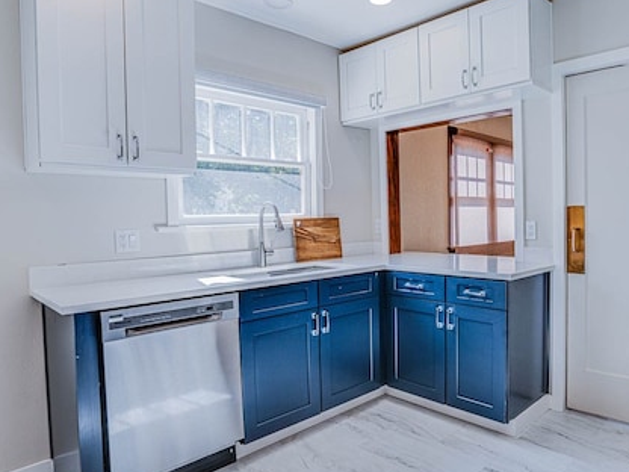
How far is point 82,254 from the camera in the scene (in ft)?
8.27

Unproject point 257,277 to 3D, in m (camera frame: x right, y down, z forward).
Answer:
(-0.30, 0.23, 2.60)

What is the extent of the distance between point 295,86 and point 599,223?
221cm

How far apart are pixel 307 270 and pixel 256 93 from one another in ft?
3.96

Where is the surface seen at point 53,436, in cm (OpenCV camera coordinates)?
(-123, 96, 240)

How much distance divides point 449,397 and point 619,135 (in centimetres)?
183

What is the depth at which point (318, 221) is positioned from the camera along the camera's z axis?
3.43 metres

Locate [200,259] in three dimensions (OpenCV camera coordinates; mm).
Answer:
(-667, 140, 2897)

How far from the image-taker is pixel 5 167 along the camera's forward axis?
2338 mm

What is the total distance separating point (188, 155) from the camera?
2549mm

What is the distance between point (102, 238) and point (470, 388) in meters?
2.18

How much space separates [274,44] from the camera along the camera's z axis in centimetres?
324

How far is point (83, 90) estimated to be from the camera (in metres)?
2.25

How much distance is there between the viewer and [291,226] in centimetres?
335

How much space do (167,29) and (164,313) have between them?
143cm

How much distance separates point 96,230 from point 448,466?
2142mm

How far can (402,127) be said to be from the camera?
144 inches

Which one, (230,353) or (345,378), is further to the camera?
(345,378)

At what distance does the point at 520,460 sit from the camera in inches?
87.6

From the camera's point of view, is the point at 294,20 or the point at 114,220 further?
the point at 294,20
